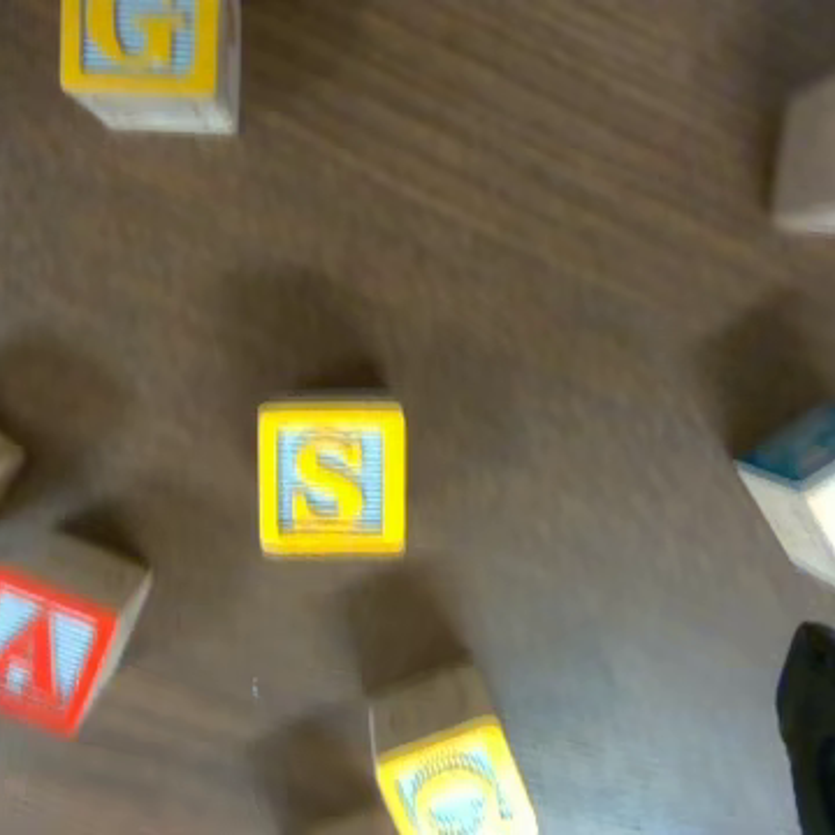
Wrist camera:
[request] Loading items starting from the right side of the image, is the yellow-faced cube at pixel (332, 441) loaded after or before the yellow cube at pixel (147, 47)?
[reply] before
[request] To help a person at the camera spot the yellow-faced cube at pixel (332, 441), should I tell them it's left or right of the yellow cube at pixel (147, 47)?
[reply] right
